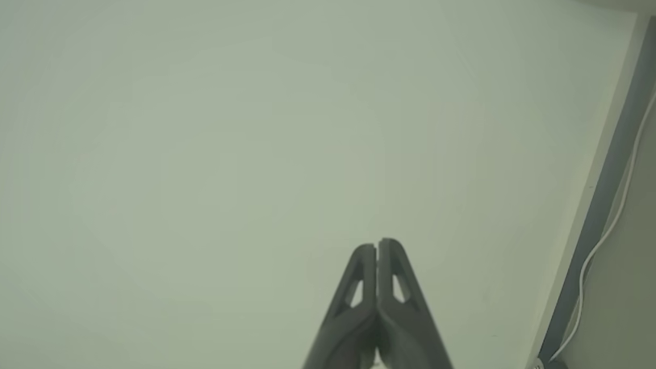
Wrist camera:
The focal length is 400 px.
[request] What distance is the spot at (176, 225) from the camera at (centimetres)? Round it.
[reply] 73 cm
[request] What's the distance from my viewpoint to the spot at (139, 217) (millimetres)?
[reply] 726 mm
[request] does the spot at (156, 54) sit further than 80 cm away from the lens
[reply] No
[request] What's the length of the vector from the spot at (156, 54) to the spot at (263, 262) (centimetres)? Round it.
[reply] 39 cm
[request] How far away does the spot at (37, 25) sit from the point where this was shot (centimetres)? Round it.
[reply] 60 cm
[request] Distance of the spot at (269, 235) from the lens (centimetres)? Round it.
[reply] 74 cm
